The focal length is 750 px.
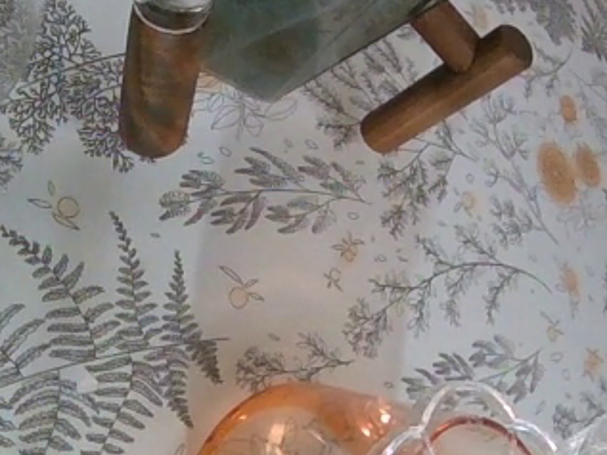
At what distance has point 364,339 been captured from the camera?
323 mm

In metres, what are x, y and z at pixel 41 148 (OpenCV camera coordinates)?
(-0.088, -0.027, 0.245)

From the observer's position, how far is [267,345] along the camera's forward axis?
0.288 metres

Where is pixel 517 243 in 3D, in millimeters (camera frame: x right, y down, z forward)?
(117, 8, 414)

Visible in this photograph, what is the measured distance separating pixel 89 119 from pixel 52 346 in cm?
8.0

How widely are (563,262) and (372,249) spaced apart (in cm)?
15.8

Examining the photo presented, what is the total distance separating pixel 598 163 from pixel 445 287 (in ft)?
0.646

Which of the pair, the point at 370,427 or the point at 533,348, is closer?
the point at 370,427

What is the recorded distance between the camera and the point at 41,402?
0.227 m

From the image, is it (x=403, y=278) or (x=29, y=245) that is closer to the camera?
(x=29, y=245)

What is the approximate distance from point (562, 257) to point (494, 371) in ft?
0.332

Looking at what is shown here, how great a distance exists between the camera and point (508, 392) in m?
0.377

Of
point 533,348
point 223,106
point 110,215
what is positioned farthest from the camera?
point 533,348

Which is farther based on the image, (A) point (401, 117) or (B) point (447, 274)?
(B) point (447, 274)

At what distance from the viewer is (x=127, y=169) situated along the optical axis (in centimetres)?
26.4

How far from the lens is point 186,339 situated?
0.265 meters

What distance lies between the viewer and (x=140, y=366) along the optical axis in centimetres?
25.1

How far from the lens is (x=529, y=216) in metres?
0.427

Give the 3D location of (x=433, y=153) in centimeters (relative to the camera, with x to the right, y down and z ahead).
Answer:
(6.6, -3.8, 38.4)

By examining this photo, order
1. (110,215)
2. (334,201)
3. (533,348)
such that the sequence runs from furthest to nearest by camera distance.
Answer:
(533,348), (334,201), (110,215)

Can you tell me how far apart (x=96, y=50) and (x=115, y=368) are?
114mm

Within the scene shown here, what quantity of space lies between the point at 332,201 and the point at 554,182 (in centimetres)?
18.9

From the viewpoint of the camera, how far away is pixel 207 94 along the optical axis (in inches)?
11.65
